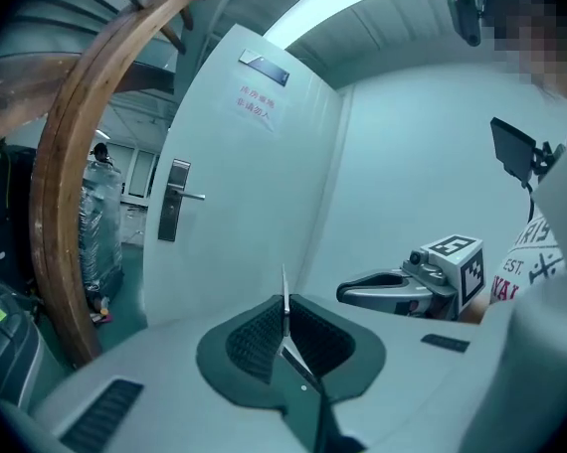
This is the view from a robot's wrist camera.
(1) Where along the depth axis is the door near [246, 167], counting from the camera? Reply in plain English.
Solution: From where the picture was taken, the door near [246, 167] is about 67.3 cm away.
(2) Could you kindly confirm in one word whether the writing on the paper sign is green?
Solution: Red
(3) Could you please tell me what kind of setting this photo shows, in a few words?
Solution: Indoors, a room with white walls
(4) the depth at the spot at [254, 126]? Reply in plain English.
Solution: The distance from the camera to the spot at [254, 126] is 64.4 cm.
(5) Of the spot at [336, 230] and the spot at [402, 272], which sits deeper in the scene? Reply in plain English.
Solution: Between the spot at [336, 230] and the spot at [402, 272], the one lying at greater depth is the spot at [336, 230].
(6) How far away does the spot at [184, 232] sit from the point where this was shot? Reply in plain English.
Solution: The spot at [184, 232] has a depth from the camera of 58.9 cm.
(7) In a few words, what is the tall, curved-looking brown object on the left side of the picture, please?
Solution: A wooden post or beam
